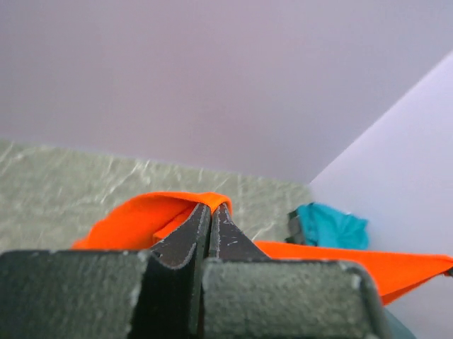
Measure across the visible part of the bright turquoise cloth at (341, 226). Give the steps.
Actual size ~ 21.8 cm
Opposite edges: (301, 223), (365, 228)
Size in pixels = sqrt((365 - 301)**2 + (228 - 223)**2) = 64 px
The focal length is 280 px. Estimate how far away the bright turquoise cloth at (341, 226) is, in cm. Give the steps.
Distance = focal length * actual size / size in pixels = 280 * 21.8 / 64 = 95.4 cm
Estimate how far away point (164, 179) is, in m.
0.820
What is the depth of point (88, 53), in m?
0.564
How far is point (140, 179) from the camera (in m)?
0.779
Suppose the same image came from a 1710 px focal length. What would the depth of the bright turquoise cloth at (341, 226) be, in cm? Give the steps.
Distance = focal length * actual size / size in pixels = 1710 * 21.8 / 64 = 582.5 cm
